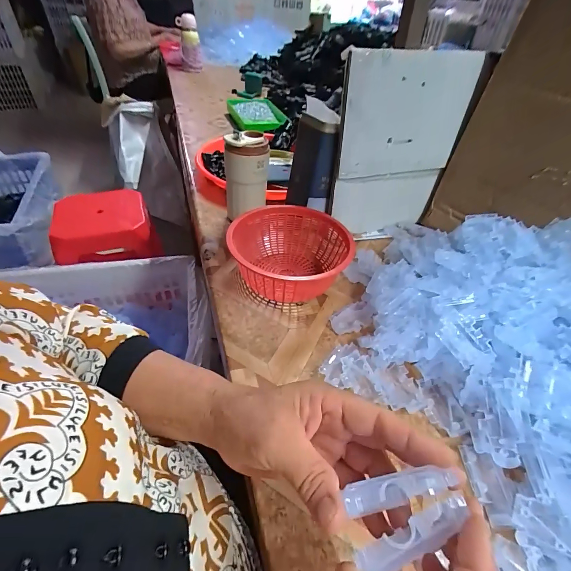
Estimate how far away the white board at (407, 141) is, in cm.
54.9
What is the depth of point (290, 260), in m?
0.47
